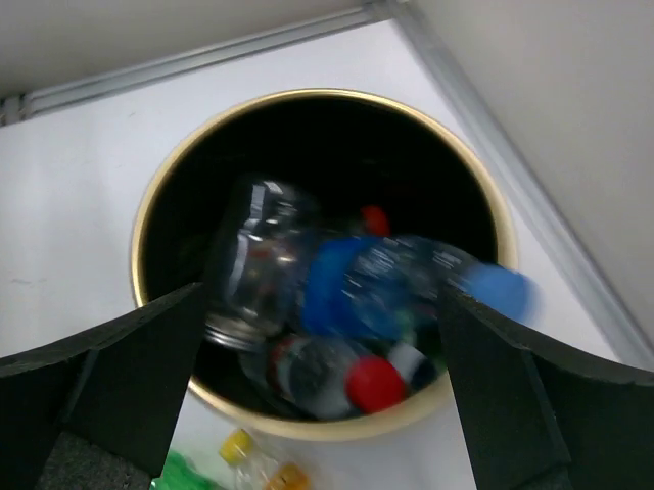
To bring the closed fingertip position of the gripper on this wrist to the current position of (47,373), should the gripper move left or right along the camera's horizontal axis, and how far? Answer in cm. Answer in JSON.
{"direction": "left", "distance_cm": 4.4}

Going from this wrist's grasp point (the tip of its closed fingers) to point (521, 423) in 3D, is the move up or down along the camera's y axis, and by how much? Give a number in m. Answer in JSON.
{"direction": "down", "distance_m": 0.019}

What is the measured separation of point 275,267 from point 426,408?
6.98 inches

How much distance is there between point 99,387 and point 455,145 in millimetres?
240

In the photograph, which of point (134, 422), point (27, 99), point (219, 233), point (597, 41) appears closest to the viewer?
point (134, 422)

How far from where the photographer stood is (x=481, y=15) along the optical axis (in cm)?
56.6

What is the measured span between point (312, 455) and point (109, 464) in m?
0.377

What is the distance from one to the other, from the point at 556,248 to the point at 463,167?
0.338m

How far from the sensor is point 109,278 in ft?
1.630

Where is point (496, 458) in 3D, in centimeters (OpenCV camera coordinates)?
(3.8, 5.2, 9.5)

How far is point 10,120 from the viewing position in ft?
2.018

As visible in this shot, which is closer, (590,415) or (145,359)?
(590,415)

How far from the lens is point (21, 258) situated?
0.507 metres

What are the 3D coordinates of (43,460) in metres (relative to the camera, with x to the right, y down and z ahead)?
(-0.051, 0.038, 0.069)

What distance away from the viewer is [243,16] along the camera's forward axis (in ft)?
2.232

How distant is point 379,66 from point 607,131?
350mm

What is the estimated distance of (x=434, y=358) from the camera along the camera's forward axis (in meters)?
0.231

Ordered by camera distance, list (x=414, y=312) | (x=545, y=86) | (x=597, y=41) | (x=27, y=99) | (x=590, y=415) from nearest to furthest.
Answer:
(x=590, y=415) < (x=414, y=312) < (x=597, y=41) < (x=545, y=86) < (x=27, y=99)

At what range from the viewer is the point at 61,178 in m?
0.558

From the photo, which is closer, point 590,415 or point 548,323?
point 590,415

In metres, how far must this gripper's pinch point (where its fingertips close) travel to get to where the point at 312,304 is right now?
0.154

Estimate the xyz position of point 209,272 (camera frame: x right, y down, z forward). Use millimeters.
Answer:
(-104, 25, 330)

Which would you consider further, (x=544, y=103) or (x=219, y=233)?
(x=544, y=103)

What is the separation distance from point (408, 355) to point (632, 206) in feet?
1.184

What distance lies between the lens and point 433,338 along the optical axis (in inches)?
9.66

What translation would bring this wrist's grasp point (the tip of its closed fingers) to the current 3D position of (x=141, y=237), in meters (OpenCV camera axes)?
(-0.108, -0.022, 0.085)

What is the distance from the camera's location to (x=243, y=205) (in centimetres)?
33.3
